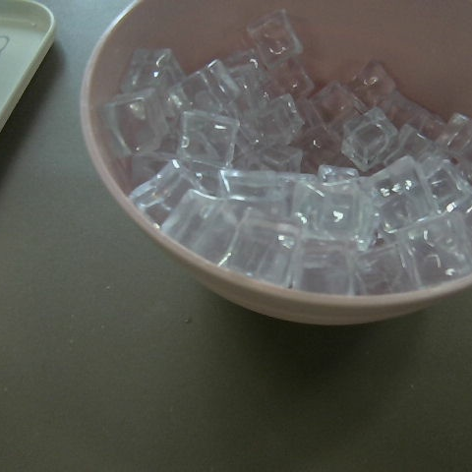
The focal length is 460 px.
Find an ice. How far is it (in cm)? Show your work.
Position in the image: (273, 34)
Edge pixels: (256, 47), (293, 29)
Size in the image = √((293 − 256)² + (47 − 29)²) = 41 px
Actual size ≈ 2.1 cm
Depth = focal length × actual size ÷ size in the image = 460 × 2.1 ÷ 41 = 23.6 cm
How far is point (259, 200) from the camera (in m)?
0.186
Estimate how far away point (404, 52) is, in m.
0.237
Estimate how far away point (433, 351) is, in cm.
22.1
